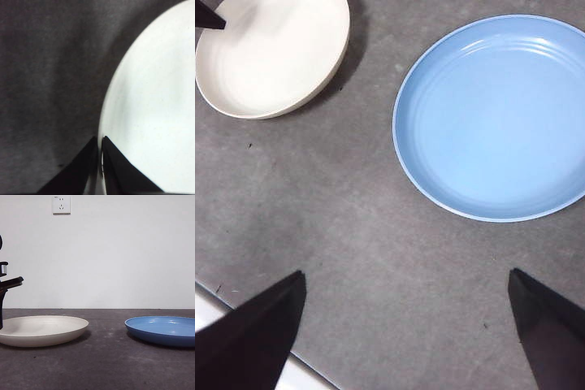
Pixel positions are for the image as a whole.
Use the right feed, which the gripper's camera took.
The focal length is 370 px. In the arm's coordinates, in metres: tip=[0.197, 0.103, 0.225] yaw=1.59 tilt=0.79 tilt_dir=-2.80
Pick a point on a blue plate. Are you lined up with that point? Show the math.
Blue plate: pixel (510, 113)
Spot straight below the gripper: (480, 313)
Gap right in the picture ≈ 0.040 m
Gap up in the picture ≈ 0.177 m
Picture right, in the arm's axes = (cos(yaw), sin(yaw)) = (cos(1.59), sin(1.59)) = (-0.019, 1.000)
Picture up, in the arm's axes = (-sin(yaw), cos(yaw)) = (-1.000, -0.019)
Move = gap right × picture right + gap up × picture up = 0.040 × (-0.019, 1.000) + 0.177 × (-1.000, -0.019) = (-0.178, 0.037) m
Target = tip + move = (0.197, 0.103) + (-0.178, 0.037) = (0.019, 0.140) m
Distance to move = √((-0.178)² + 0.037²) = 0.182 m
Lined up (within 0.02 m)? 0.182 ≥ 0.02, so no
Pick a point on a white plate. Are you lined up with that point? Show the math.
White plate: pixel (269, 58)
Spot straight below the gripper: (480, 313)
Gap right in the picture ≈ -0.227 m
Gap up in the picture ≈ 0.291 m
Picture right, in the arm's axes = (cos(yaw), sin(yaw)) = (cos(1.59), sin(1.59)) = (-0.019, 1.000)
Picture up, in the arm's axes = (-sin(yaw), cos(yaw)) = (-1.000, -0.019)
Move = gap right × picture right + gap up × picture up = -0.227 × (-0.019, 1.000) + 0.291 × (-1.000, -0.019) = (-0.287, -0.233) m
Target = tip + move = (0.197, 0.103) + (-0.287, -0.233) = (-0.090, -0.130) m
Distance to move = √((-0.287)² + (-0.233)²) = 0.370 m
Lined up (within 0.02 m)? 0.370 ≥ 0.02, so no
